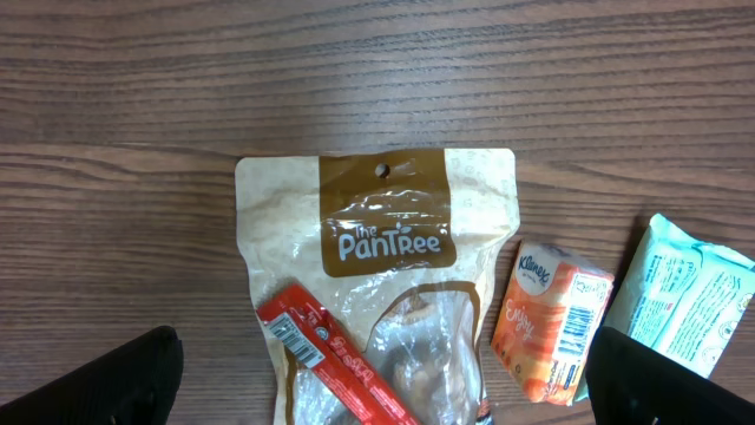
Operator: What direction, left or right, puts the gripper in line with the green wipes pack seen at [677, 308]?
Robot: Right
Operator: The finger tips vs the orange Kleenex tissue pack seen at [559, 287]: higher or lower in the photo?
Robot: Lower
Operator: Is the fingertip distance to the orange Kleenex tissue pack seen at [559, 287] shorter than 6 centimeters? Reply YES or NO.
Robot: NO
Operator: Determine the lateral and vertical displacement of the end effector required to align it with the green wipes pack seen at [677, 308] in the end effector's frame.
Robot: 18.2 centimeters to the right and 8.1 centimeters down
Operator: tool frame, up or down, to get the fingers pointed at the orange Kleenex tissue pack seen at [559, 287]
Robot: Down
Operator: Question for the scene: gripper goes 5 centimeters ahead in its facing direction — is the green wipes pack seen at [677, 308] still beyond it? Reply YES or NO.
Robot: YES
